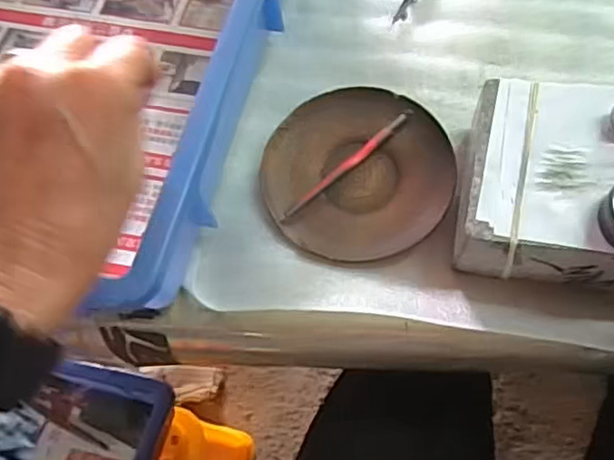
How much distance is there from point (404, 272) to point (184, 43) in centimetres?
22.3

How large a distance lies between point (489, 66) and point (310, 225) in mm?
165

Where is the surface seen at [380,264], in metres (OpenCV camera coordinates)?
(0.043, 0.020, 0.363)

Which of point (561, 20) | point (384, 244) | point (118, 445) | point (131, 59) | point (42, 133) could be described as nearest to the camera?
point (42, 133)

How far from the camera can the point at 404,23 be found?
43.0 centimetres

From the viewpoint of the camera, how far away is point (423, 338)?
0.356 meters

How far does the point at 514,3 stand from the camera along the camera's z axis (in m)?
0.427

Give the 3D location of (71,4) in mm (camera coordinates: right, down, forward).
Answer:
(-166, -162, 464)

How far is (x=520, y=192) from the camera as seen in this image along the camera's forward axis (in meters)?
0.314

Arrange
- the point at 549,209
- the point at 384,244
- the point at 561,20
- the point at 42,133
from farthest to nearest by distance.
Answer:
the point at 561,20 → the point at 384,244 → the point at 549,209 → the point at 42,133

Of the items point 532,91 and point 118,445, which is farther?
point 118,445

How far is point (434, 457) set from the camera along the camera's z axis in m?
0.421

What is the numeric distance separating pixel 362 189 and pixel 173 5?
0.658 ft

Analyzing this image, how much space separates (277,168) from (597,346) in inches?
8.19

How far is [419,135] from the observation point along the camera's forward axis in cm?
38.7

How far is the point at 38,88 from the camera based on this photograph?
0.772ft

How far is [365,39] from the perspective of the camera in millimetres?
426

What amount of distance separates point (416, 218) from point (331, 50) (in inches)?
5.44

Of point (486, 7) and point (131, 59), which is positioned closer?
point (131, 59)

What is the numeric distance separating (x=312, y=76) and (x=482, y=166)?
0.149 m

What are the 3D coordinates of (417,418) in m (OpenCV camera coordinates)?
(0.076, 0.126, 0.426)

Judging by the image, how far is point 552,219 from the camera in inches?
12.06

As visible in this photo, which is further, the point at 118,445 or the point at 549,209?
the point at 118,445
